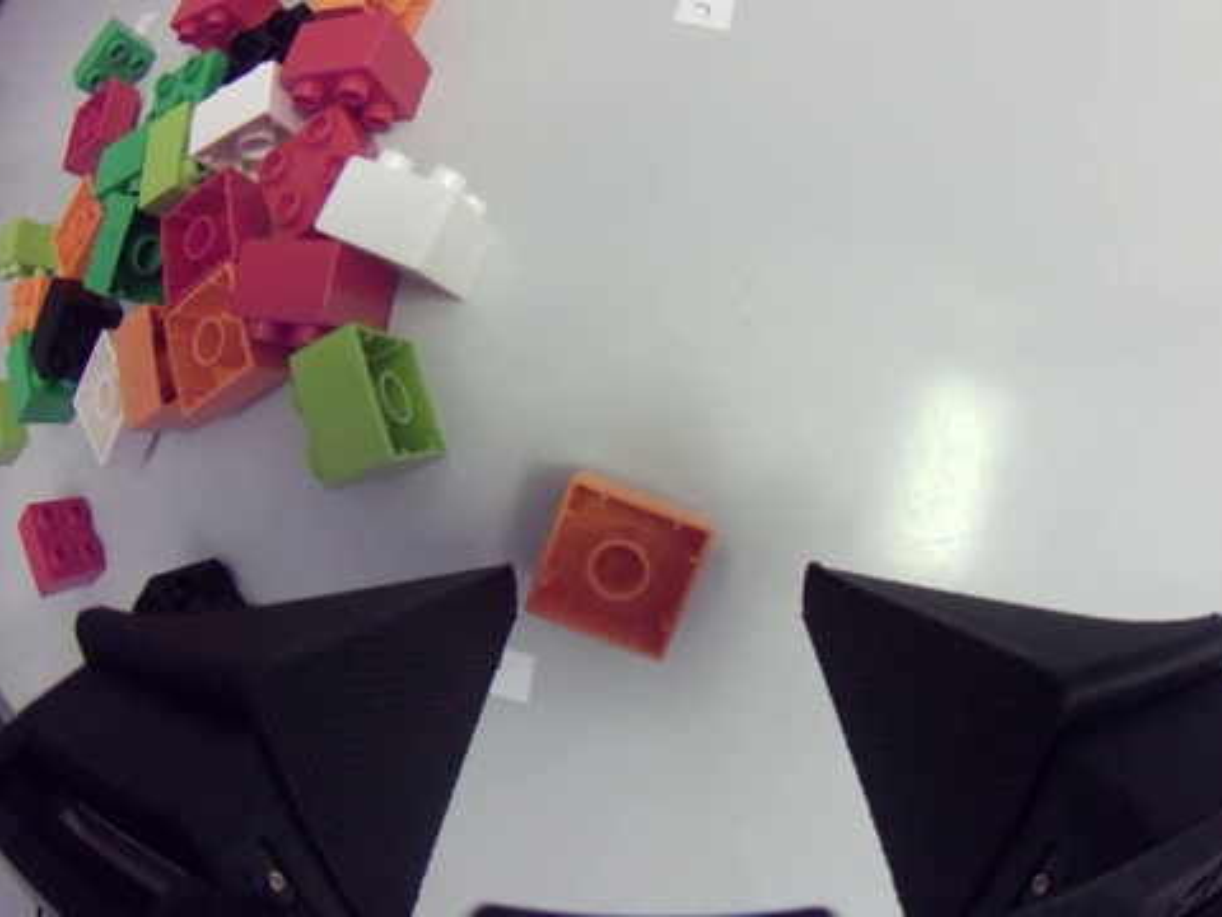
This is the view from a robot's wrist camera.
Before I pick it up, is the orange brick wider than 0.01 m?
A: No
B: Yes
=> B
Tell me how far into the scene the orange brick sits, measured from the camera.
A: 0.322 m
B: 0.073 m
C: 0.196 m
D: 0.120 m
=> D
